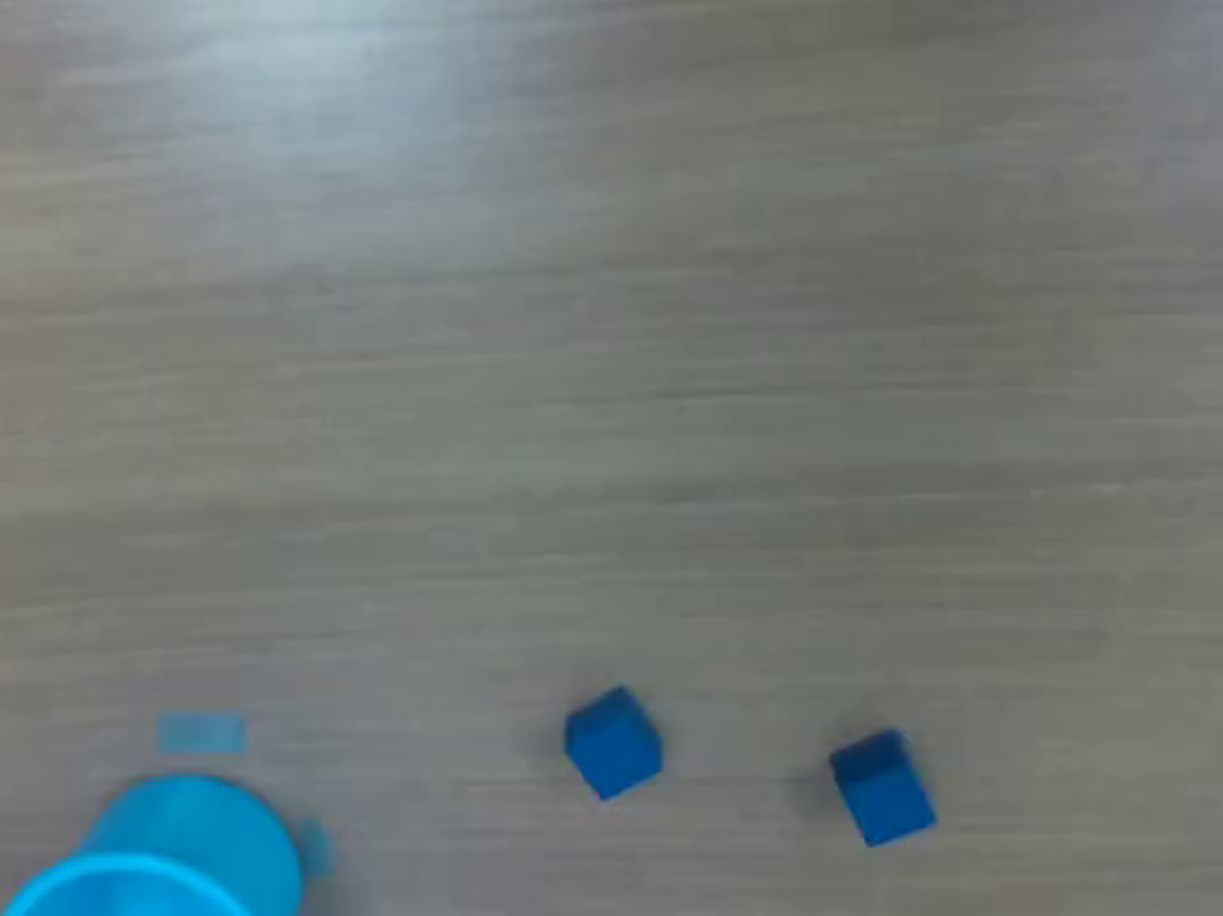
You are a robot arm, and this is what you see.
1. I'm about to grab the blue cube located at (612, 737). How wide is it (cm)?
3.0 cm
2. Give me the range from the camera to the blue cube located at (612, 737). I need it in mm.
496 mm
